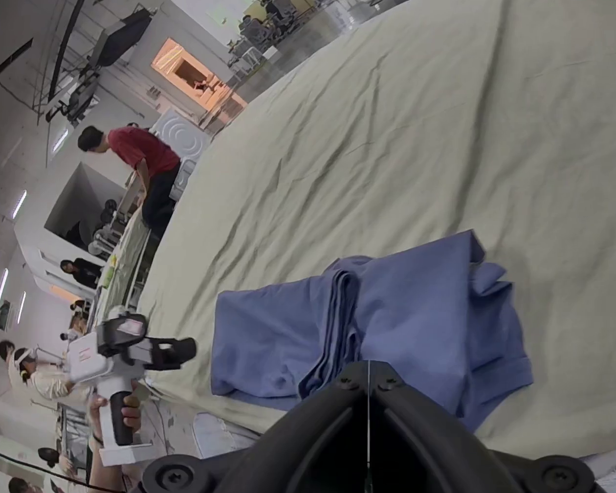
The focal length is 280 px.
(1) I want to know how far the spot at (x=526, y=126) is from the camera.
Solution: 212 millimeters
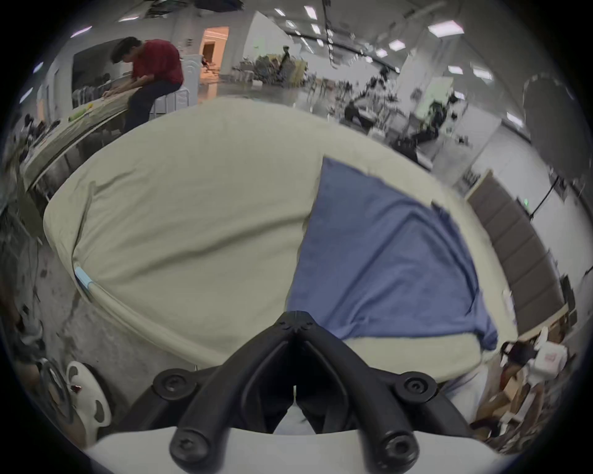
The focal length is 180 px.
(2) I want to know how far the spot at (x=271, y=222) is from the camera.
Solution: 269 millimeters
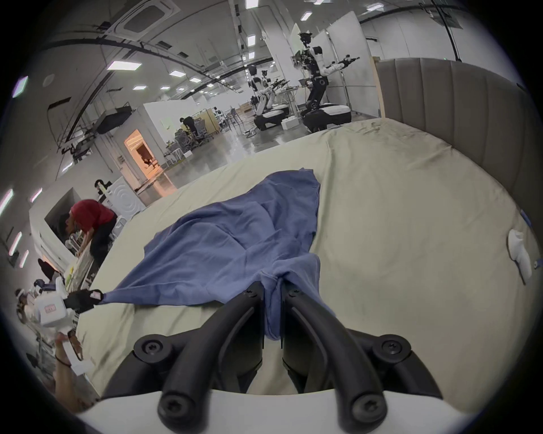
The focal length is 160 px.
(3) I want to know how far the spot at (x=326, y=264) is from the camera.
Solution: 250 millimeters
